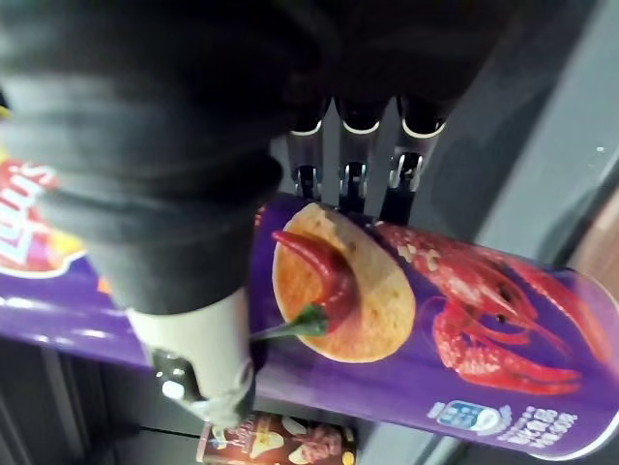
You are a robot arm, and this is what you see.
Input: What distance separates the spot at pixel (290, 284) from the camera?
A. 6 inches
B. 2 inches
C. 4 inches
D. 1 inch
Output: C. 4 inches
Input: What distance separates the spot at pixel (275, 312) from the camera?
A. 4 inches
B. 8 inches
C. 2 inches
D. 16 inches
Output: A. 4 inches
Input: What distance separates the spot at pixel (300, 332) from the camera?
A. 6 inches
B. 2 inches
C. 4 inches
Output: C. 4 inches
Input: What distance separates the spot at pixel (290, 202) from the camera?
A. 9 inches
B. 4 inches
C. 6 inches
D. 14 inches
Output: B. 4 inches
Input: What distance separates the spot at pixel (569, 340) from the camera?
A. 4 inches
B. 16 inches
C. 8 inches
Output: A. 4 inches
Input: From the spot at pixel (290, 202), how far is the spot at pixel (131, 17)?
A. 3 inches
B. 2 inches
C. 1 inch
Output: A. 3 inches
Input: I'd like to know which is nearer the camera: the spot at pixel (131, 17) or the spot at pixel (381, 47).
A. the spot at pixel (381, 47)
B. the spot at pixel (131, 17)
Output: B. the spot at pixel (131, 17)
